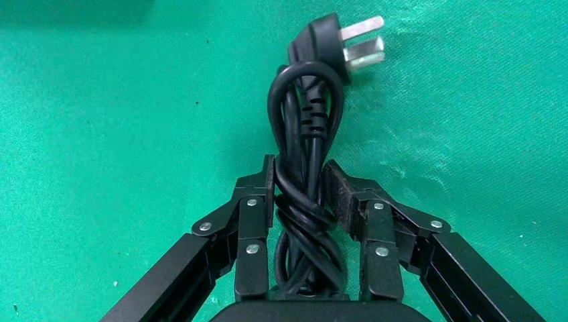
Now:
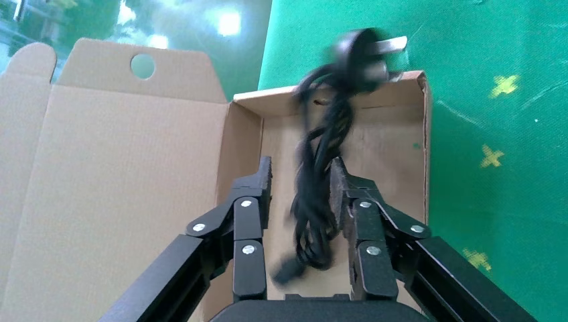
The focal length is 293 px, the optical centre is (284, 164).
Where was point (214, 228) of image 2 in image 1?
on the gripper
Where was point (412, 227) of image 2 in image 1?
on the gripper
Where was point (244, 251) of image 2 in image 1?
on the gripper
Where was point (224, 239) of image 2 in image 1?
on the gripper
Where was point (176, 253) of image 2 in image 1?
on the gripper
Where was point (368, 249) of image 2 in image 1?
on the gripper
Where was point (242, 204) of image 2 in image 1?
on the gripper
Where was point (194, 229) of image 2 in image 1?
on the gripper
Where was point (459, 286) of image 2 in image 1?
on the gripper
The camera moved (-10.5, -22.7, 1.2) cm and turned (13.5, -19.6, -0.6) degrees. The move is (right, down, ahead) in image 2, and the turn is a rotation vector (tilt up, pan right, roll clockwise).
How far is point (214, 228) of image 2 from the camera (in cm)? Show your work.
In image 1: it moves with the camera, so can't triangulate
Depth ≈ 10.4 cm
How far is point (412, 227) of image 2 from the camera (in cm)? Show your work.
In image 1: it moves with the camera, so can't triangulate
Depth ≈ 10.7 cm
